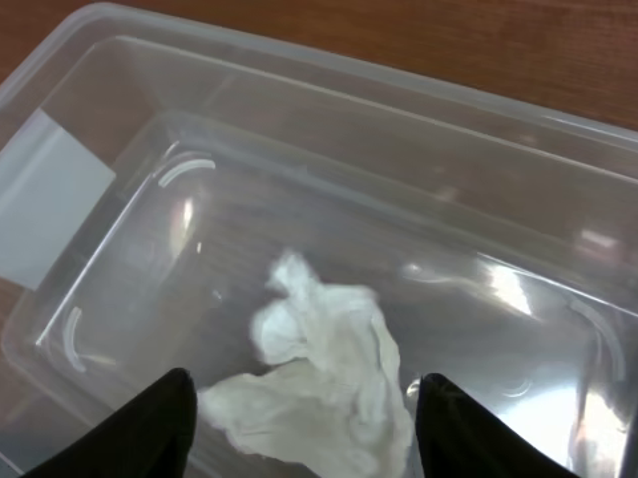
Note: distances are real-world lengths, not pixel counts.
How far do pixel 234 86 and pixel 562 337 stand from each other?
0.645ft

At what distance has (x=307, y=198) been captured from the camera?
10.24 inches

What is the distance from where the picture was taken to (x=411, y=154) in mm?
190

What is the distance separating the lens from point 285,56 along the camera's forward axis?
0.173 meters

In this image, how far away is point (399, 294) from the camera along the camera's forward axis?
22.8 cm

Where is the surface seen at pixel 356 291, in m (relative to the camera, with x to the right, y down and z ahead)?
(0.019, 0.026, 0.216)

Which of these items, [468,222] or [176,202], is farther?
[176,202]

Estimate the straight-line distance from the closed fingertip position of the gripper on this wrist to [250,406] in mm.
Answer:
117

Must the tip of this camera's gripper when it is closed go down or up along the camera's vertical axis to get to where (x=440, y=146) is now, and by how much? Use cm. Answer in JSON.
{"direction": "up", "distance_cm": 7.1}

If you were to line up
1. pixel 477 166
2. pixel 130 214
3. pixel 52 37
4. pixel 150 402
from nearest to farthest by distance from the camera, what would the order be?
pixel 150 402 → pixel 477 166 → pixel 52 37 → pixel 130 214

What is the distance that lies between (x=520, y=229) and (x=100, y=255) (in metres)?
0.241

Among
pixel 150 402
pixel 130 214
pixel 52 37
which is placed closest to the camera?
pixel 150 402

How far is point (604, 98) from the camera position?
0.258 metres

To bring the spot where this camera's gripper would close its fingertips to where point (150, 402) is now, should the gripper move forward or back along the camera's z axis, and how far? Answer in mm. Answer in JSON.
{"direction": "back", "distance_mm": 21}

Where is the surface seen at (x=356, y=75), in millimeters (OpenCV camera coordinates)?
(14, -62, 162)

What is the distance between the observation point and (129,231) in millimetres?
271

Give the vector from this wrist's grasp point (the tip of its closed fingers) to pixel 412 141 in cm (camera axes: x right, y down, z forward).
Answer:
(4.2, -7.4, 8.4)

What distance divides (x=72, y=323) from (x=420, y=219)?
212mm

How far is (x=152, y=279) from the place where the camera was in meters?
0.256

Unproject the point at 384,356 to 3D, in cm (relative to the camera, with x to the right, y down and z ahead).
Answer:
(3.1, 5.5, 20.3)

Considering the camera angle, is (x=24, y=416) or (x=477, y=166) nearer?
(x=477, y=166)

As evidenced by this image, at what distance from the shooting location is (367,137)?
0.194 meters

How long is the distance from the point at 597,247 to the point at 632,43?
168 mm

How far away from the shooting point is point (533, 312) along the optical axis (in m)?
0.213

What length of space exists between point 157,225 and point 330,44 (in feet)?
0.584

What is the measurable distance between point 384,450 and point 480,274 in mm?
99

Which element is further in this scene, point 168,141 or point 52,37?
point 168,141
